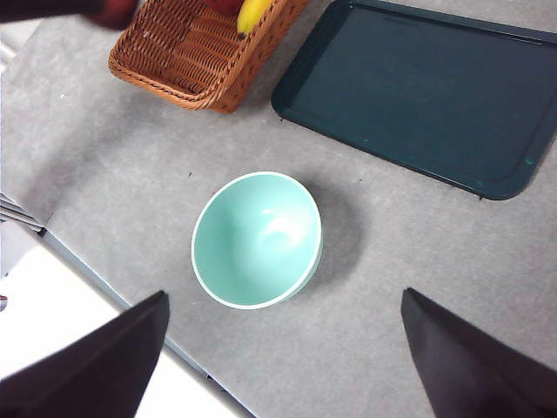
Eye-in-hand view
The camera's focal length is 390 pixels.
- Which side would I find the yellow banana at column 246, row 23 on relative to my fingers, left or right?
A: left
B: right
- A
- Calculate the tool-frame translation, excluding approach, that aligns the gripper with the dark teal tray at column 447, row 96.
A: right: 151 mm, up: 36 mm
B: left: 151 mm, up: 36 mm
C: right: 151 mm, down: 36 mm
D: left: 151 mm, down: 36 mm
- A
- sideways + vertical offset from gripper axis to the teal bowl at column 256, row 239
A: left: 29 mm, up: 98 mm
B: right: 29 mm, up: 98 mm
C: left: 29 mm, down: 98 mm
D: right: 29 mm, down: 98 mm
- C
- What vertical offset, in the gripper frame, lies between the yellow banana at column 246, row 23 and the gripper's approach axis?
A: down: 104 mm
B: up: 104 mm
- B
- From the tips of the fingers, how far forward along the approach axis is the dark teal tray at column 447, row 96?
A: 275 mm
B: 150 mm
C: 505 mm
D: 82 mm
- A
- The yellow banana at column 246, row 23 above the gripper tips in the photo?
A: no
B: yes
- B
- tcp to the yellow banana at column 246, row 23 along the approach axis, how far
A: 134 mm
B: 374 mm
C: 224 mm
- B
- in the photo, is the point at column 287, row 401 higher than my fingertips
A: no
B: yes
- A
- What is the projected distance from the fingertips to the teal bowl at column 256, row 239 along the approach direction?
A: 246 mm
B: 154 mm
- A
